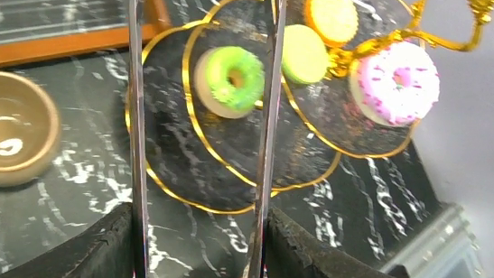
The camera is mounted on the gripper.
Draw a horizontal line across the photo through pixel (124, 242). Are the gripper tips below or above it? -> above
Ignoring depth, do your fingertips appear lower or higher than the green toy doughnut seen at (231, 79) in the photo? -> lower
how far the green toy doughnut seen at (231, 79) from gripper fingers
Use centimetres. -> approx. 23.1 centimetres
